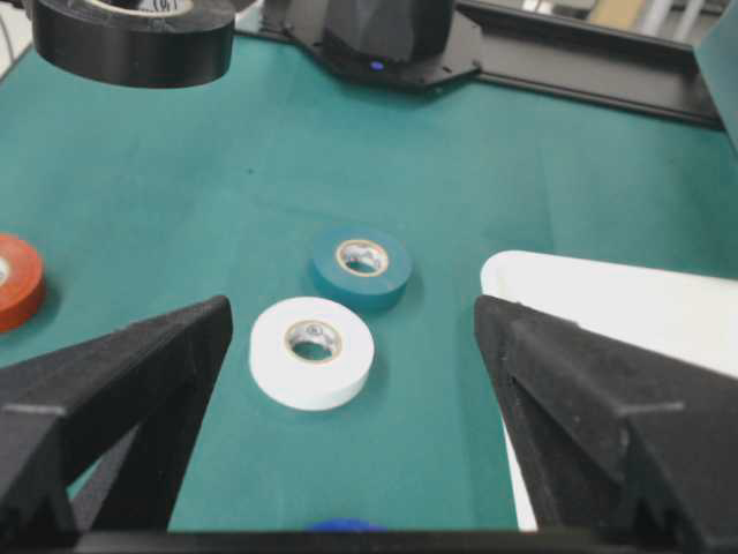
Need depth of the point at <340, 282> from the camera. [metres] Roughly is fine. Answer in JSON.
Answer: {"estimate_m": 0.49}
Can you tell how far the point at <93, 510> is from the camera, in metres? Roughly is fine. Answer in JSON.
Answer: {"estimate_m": 0.12}
depth check: the point at <562, 414> vs the point at <527, 50>, which is farther
Answer in JSON.
Answer: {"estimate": "point at <527, 50>"}
